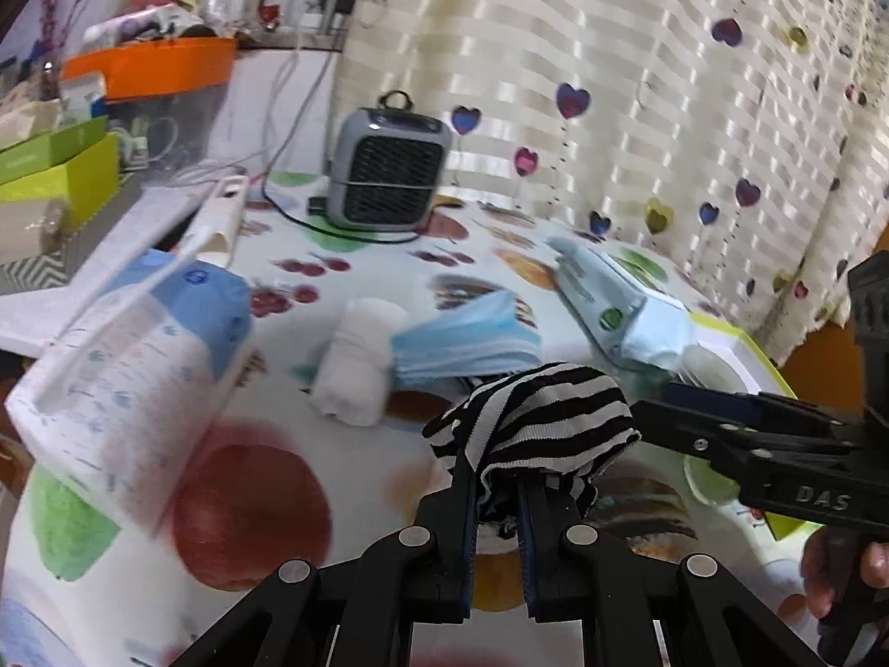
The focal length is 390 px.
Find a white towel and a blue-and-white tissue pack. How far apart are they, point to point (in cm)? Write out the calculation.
White towel: pixel (353, 377), depth ≈ 20.7 cm
Blue-and-white tissue pack: pixel (642, 326), depth ≈ 31.0 cm
Gap across the image ≈ 20.6 cm
Depth gap = 31.0 − 20.7 = 10.3 cm
Straight-line distance = √(gap across the image² + depth gap²) = √(20.6² + 10.3²) = 23.0 cm
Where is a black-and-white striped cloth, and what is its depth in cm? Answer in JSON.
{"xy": [561, 420], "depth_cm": 10.7}
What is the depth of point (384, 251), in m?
0.37
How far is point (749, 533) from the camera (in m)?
0.23
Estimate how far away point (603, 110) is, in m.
0.55
